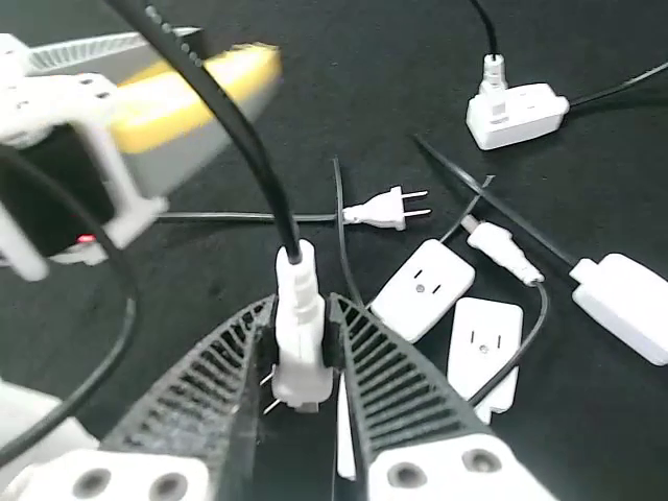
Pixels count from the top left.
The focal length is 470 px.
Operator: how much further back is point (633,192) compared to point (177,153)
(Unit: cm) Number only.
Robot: 12
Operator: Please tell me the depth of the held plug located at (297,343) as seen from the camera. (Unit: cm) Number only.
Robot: 12
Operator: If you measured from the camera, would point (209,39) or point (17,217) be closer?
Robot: point (17,217)
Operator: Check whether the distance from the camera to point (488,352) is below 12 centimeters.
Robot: nope
